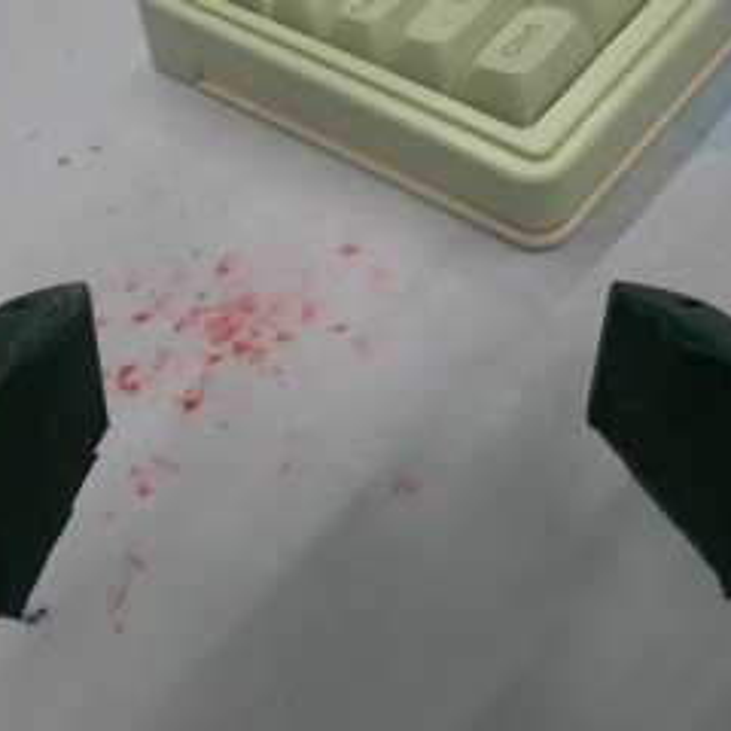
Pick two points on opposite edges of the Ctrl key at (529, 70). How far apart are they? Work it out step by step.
Actual size ≈ 1.7 cm
Endpoints: (494, 37), (556, 95)
Size in pixels = √((556 - 494)² + (95 - 37)²) = 85 px
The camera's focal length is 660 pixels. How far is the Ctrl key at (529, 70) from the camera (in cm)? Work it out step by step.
Distance = focal length · actual size / size in pixels = 660 · 1.7 / 85 = 13.2 cm
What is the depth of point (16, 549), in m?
0.08
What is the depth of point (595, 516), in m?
0.11
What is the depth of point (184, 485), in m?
0.14
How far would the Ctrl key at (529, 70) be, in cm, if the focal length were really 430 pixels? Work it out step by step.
Distance = focal length · actual size / size in pixels = 430 · 1.7 / 85 = 8.6 cm
